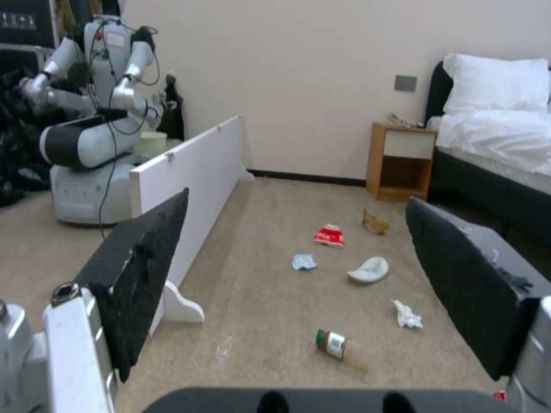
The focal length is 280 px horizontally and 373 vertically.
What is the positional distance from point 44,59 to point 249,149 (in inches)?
70.90

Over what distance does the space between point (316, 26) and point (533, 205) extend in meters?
1.69

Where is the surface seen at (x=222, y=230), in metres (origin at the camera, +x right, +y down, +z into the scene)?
(-0.290, 0.104, 1.580)

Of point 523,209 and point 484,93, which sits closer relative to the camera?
point 523,209

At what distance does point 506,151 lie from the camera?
1453mm

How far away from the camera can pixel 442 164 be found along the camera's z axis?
204.9 centimetres

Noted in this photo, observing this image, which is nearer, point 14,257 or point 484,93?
point 14,257

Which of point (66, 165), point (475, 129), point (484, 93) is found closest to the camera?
point (66, 165)

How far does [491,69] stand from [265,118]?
1762mm

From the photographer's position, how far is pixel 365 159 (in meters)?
2.48

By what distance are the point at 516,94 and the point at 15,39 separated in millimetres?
4260

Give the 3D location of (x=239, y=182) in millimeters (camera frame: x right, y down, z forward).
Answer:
(-295, -147, 2341)

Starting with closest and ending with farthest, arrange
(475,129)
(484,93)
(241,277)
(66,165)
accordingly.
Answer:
(241,277)
(66,165)
(475,129)
(484,93)

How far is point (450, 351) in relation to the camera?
94.4 centimetres

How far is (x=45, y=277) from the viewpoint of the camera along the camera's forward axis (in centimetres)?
112.4

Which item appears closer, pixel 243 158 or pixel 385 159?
pixel 385 159

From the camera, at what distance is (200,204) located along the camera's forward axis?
1.32 m

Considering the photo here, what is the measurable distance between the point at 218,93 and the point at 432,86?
1765 mm

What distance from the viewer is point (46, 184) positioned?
1.94 metres

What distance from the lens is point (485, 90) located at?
2.05m

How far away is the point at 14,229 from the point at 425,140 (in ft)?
8.57

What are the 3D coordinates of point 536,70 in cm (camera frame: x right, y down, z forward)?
(195.1, -75.6, 207.2)

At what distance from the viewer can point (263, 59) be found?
234.0 centimetres
